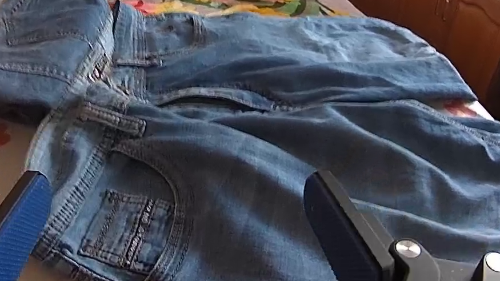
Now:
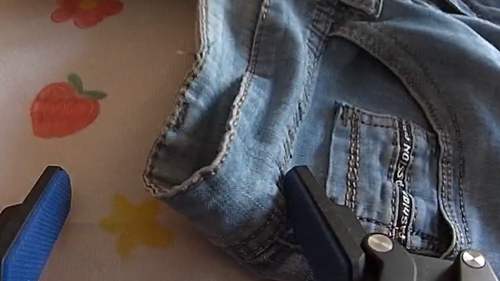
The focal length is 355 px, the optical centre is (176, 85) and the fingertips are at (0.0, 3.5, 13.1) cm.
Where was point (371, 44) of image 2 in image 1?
[135, 153]
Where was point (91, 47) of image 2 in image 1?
out of view
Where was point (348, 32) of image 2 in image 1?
[120, 147]
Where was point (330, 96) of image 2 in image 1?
[108, 185]
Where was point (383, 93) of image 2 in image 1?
[147, 181]
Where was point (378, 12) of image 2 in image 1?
[141, 132]
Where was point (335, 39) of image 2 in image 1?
[113, 152]
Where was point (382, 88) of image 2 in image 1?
[147, 178]
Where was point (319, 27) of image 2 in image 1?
[104, 146]
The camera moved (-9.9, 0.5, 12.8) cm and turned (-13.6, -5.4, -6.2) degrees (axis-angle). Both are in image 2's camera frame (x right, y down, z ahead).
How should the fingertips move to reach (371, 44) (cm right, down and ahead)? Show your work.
Same point in image 1: (135, 153)
Lens distortion: too large to triangulate
Estimated depth ≈ 14.6 cm
Right of the camera ≈ 9.0 cm
Down from the camera ≈ -1.9 cm
Offset = (right, down, depth) - fingertips = (9.0, -1.9, 14.6) - (0.0, 3.5, 13.1) = (9.0, -5.4, 1.5) cm
If I closed now, would that point be between the fingertips? no
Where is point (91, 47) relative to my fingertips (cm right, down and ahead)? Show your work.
Same point in image 1: out of view, so can't triangulate
Estimated depth ≈ 17.7 cm
Right of the camera = (x - centre x) × depth / focal length = (91 - 176) × 17.7 / 355 = -4.2 cm
Down from the camera = (y - centre y) × depth / focal length = (47 - 85) × 17.7 / 355 = -1.9 cm
Offset = (right, down, depth) - fingertips = (-4.2, -1.9, 17.7) - (0.0, 3.5, 13.1) = (-4.2, -5.4, 4.6) cm
If I closed now, would that point be between the fingertips? no
